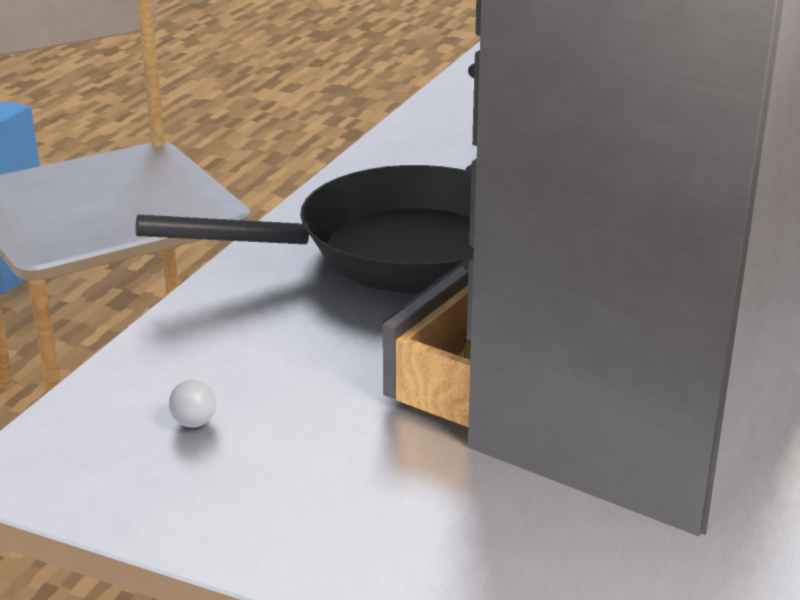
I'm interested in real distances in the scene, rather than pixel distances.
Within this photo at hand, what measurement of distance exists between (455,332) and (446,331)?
0.057ft

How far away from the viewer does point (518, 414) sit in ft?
3.37

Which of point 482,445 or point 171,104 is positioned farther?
point 171,104

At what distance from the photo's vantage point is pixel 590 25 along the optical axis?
85.1 centimetres

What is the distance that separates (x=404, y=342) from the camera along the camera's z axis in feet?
3.56

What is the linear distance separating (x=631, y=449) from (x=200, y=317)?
0.47 m

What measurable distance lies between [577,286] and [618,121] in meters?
0.13

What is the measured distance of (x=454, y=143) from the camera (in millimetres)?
1637

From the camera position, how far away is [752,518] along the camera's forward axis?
99.2 cm

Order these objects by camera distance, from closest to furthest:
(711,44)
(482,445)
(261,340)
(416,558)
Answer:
(711,44)
(416,558)
(482,445)
(261,340)

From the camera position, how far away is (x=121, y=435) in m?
1.09

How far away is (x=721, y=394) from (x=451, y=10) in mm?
4275

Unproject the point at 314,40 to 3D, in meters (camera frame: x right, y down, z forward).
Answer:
(-0.308, -0.934, 4.708)

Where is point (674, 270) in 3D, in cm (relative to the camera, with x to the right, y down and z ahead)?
(18.7, -2.0, 89.1)

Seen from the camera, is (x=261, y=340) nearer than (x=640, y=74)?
No

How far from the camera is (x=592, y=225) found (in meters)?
0.91

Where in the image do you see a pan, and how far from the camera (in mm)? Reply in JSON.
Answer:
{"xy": [362, 225], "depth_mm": 1424}

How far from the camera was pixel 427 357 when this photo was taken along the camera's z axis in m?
1.08
